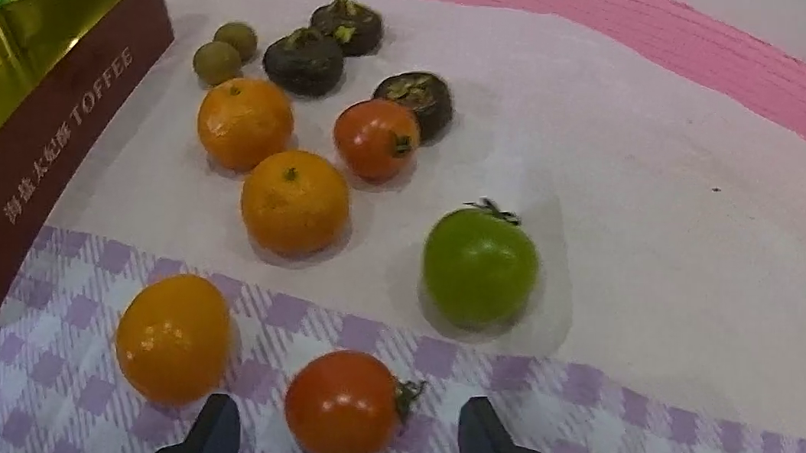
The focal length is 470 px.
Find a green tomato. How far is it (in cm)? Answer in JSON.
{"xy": [479, 266], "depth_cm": 13.3}
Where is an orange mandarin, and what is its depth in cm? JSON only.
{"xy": [171, 338], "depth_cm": 12.3}
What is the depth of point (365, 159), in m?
0.172
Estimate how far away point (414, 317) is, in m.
0.156
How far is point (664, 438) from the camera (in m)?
0.128
